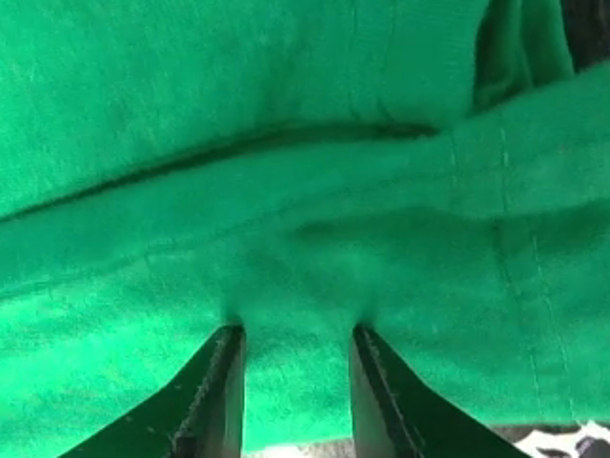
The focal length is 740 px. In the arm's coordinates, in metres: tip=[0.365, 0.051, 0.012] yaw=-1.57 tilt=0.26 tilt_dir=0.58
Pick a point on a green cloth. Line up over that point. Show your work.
Green cloth: pixel (78, 80)
Going straight down, the gripper lands at: (296, 338)
Gap right in the picture ≈ -0.035 m
Gap up in the picture ≈ 0.055 m
Picture right, in the arm's axes = (cos(yaw), sin(yaw)) = (cos(-1.57), sin(-1.57)) = (0.001, -1.000)
Picture up, in the arm's axes = (-sin(yaw), cos(yaw)) = (1.000, 0.001)
Move = gap right × picture right + gap up × picture up = -0.035 × (0.001, -1.000) + 0.055 × (1.000, 0.001) = (0.055, 0.035) m
New position = tip + move = (0.365, 0.051) + (0.055, 0.035) = (0.420, 0.086) m
Distance to move = √(0.055² + 0.035²) = 0.065 m
Lined up before the move (within 0.02 m)? 0.065 ≥ 0.02, so no
